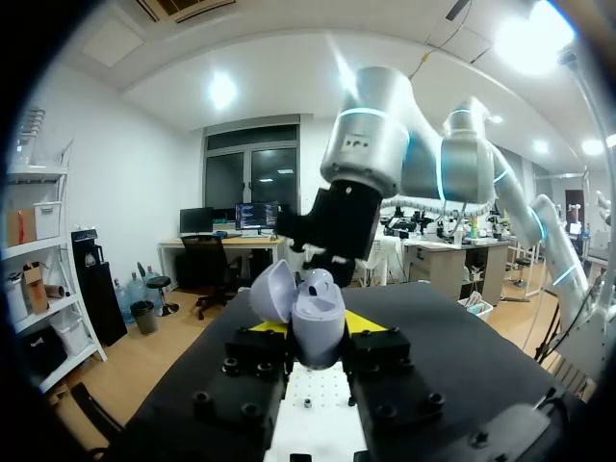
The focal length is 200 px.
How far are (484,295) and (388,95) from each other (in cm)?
184.4

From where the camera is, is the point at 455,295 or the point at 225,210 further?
the point at 225,210

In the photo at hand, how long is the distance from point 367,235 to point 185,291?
301.3 cm

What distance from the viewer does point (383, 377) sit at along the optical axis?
0.06 meters

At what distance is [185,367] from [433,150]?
0.54 metres

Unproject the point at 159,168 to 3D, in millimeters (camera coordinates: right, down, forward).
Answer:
(-2164, -912, 2043)

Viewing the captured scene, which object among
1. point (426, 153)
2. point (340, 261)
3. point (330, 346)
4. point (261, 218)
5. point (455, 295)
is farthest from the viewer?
point (261, 218)

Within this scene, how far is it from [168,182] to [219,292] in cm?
176.1

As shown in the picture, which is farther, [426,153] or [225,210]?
[225,210]

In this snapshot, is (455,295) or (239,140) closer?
(455,295)

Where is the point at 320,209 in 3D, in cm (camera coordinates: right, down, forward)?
(0.3, -2.7, 21.0)

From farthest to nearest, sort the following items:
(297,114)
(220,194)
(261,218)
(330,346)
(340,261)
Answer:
(220,194) → (297,114) → (261,218) → (340,261) → (330,346)

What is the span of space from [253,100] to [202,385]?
2.81 m

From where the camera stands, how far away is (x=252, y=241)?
7.035 ft

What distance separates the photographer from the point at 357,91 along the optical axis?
203 millimetres

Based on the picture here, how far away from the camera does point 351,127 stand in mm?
194

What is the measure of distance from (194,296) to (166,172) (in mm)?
1788

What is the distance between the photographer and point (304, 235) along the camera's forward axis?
0.22 metres

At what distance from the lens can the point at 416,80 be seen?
1535 mm

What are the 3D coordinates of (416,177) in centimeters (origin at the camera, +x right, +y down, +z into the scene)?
(14.4, -8.4, 26.1)

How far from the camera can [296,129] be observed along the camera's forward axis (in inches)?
110.04

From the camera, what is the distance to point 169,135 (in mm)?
2139

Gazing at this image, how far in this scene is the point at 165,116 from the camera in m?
1.87
